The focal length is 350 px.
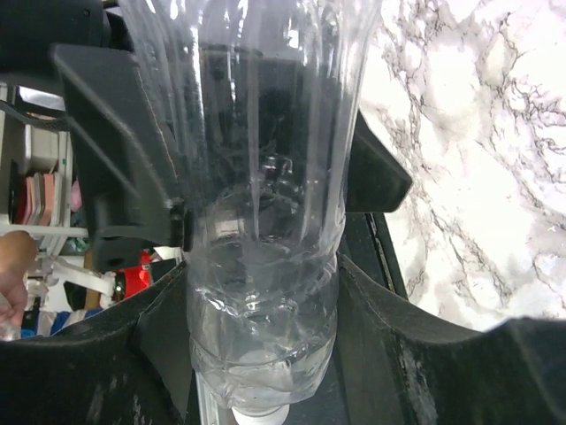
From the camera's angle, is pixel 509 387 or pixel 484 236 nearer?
pixel 509 387

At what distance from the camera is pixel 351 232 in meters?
0.521

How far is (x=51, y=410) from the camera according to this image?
0.163 feet

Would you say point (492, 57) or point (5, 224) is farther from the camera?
point (5, 224)

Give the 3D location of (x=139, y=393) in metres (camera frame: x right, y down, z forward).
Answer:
(-0.030, 0.036, 0.070)

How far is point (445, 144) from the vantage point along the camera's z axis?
423mm

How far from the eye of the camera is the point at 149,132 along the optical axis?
0.082m

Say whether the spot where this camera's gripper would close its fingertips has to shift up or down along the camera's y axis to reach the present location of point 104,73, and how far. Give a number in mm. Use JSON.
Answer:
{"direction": "up", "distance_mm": 59}

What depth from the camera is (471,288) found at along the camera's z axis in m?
0.387

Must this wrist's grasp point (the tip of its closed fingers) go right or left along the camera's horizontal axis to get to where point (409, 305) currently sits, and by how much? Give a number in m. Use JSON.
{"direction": "right", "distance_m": 0.037}

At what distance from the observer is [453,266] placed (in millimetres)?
405

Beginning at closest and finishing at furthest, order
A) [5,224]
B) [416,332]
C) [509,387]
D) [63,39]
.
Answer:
1. [509,387]
2. [416,332]
3. [63,39]
4. [5,224]

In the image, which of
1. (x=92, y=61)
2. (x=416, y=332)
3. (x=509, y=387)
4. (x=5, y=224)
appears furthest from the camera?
(x=5, y=224)

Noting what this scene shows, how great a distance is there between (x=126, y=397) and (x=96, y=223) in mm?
81

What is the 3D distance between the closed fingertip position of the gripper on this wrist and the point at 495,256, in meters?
0.323

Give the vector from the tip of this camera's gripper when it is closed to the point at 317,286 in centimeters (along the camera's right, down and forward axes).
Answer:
(1.6, 0.2, -4.3)

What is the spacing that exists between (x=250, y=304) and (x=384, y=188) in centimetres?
5.1

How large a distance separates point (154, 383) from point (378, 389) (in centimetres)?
4.9

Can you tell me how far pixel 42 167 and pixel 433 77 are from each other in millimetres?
2267

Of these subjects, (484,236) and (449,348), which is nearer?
(449,348)

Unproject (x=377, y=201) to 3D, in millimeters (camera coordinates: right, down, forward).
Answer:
(27, -4, 101)

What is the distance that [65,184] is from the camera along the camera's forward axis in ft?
6.612

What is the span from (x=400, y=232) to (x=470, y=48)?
23.8 cm

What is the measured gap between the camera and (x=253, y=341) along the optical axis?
10.4cm

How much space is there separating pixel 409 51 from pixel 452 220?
0.238 meters

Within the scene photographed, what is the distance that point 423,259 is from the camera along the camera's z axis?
0.434m

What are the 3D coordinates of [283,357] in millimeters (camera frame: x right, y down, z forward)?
(-1, 44, 106)
